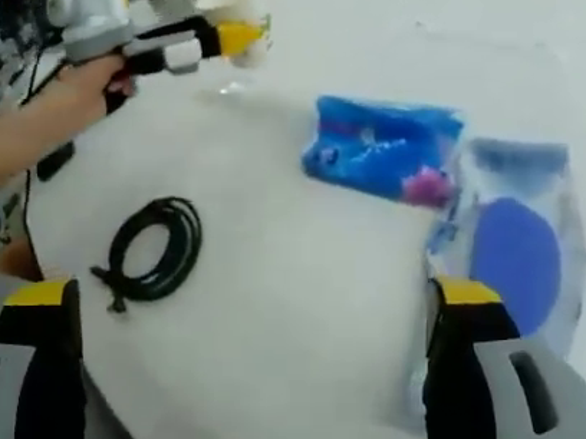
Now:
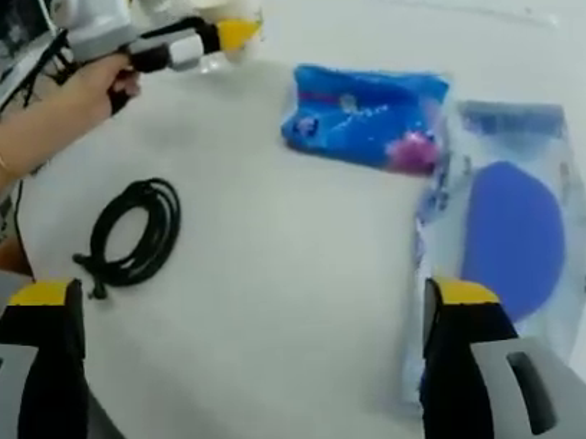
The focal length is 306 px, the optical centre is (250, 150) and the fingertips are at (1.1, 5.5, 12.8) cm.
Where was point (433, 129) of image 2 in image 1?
[447, 166]
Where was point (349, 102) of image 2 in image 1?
[368, 135]
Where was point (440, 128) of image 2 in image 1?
[453, 164]
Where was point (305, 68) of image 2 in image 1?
[326, 99]
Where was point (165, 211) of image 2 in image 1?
[186, 230]
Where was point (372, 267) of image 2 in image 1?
[384, 293]
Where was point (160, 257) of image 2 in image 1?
[180, 275]
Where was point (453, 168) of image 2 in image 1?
[462, 202]
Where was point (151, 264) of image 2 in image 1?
[171, 282]
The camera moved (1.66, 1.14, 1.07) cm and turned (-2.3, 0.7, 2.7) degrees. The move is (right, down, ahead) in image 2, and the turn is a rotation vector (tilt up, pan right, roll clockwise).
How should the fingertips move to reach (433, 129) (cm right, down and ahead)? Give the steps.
Match in image 1: (447, 166)
Lens distortion: too large to triangulate
Estimated depth ≈ 18.4 cm
Right of the camera ≈ 12.7 cm
Down from the camera ≈ -1.4 cm
From the fingertips = (right, down, depth) - fingertips = (12.7, -1.4, 18.4) - (1.1, 5.5, 12.8) = (11.6, -6.9, 5.6) cm
Is that point where the fingertips would close? no
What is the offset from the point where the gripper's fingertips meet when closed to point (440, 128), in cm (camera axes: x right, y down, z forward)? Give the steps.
Match in image 1: (453, 164)
Lens distortion: too large to triangulate
Estimated depth ≈ 18.2 cm
Right of the camera ≈ 13.2 cm
Down from the camera ≈ -1.5 cm
From the fingertips = (right, down, depth) - fingertips = (13.2, -1.5, 18.2) - (1.1, 5.5, 12.8) = (12.1, -7.0, 5.4) cm
Is that point where the fingertips would close? no
